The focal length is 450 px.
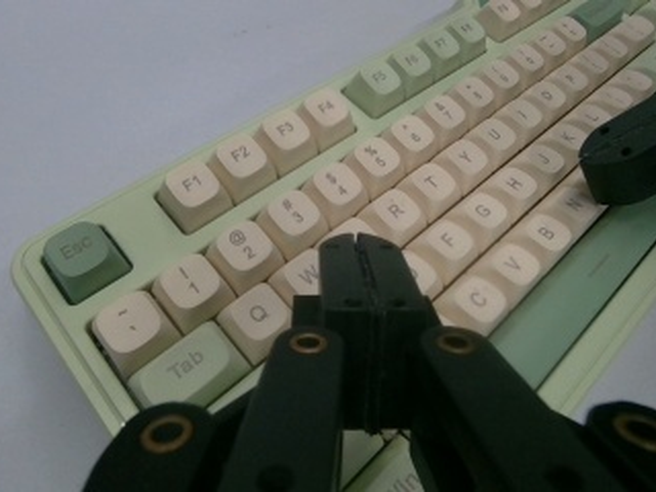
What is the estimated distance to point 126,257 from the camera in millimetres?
131

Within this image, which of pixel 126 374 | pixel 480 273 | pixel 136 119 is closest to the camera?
pixel 126 374

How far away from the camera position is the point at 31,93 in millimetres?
207

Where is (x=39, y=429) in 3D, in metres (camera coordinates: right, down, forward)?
(-0.087, 0.055, 0.129)

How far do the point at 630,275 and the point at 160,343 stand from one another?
0.151 meters

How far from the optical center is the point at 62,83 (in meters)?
0.212

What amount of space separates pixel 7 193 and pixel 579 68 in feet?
0.827

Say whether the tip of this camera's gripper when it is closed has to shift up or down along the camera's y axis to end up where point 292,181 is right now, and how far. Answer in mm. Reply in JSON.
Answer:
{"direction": "up", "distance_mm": 30}

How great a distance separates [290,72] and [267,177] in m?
0.106

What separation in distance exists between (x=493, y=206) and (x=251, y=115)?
11.9 centimetres

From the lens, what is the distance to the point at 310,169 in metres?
0.157

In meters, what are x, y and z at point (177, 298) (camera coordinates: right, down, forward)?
(-0.041, 0.014, 0.119)

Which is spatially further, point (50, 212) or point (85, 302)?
point (50, 212)

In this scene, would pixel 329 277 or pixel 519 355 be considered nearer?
pixel 329 277

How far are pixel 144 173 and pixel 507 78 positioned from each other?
6.20 inches

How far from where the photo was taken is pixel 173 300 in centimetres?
11.9

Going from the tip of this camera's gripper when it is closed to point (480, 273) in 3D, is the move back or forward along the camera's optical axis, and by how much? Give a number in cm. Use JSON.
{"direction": "forward", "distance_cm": 2.6}

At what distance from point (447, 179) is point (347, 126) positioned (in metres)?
0.041

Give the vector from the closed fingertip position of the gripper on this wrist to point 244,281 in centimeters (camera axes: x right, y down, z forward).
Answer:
(-2.9, 0.3, 1.5)

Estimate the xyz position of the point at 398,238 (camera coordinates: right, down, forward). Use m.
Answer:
(0.023, -0.002, 0.145)

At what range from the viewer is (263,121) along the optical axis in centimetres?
15.2

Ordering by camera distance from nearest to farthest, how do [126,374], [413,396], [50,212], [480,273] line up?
[413,396]
[126,374]
[480,273]
[50,212]

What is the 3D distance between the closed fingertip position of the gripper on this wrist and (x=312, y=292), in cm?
1.8

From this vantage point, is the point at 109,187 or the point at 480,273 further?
the point at 109,187

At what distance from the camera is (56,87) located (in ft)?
0.692

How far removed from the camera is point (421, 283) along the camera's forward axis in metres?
0.135

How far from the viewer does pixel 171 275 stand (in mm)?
122
